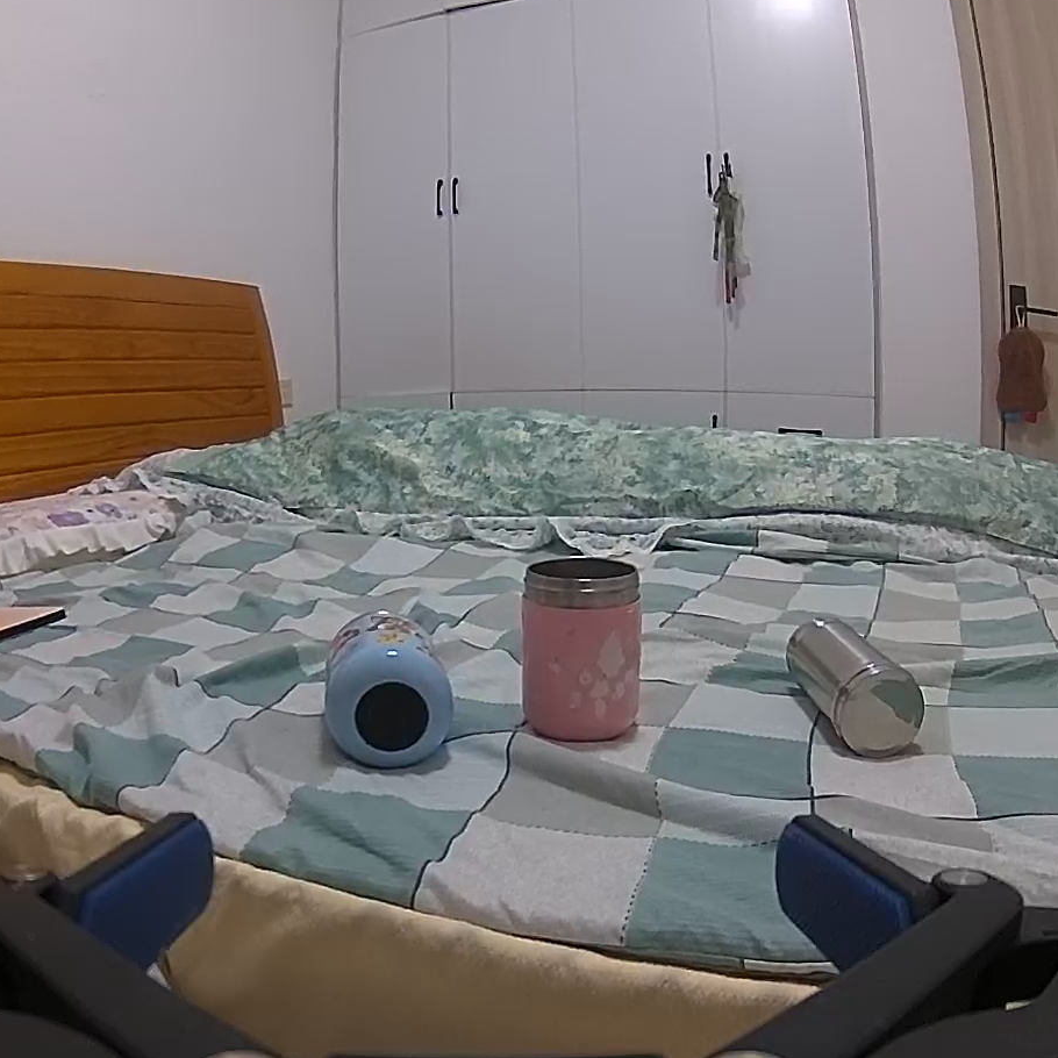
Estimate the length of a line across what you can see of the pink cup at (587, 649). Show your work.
Real size ≈ 7.9 cm
Endpoints: (521, 649), (642, 649)
Size in the image = 642 − 521 = 121 px
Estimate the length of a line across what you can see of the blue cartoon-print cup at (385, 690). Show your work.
Real size ≈ 7.5 cm
Endpoints: (327, 690), (450, 690)
Size in the image = 450 − 327 = 123 px
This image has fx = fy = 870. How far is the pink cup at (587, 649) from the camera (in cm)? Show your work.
Distance from the camera = focal length × real size ÷ size in the image = 870 × 7.9 ÷ 121 = 56.8 cm
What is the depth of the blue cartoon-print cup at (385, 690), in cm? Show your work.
Distance from the camera = focal length × real size ÷ size in the image = 870 × 7.5 ÷ 123 = 53.0 cm
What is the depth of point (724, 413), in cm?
227.9
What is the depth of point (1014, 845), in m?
0.366
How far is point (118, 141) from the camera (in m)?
1.764
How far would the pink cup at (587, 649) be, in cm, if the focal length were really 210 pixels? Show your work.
Distance from the camera = focal length × real size ÷ size in the image = 210 × 7.9 ÷ 121 = 13.7 cm
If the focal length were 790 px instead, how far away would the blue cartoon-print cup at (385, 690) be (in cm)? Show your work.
Distance from the camera = focal length × real size ÷ size in the image = 790 × 7.5 ÷ 123 = 48.2 cm
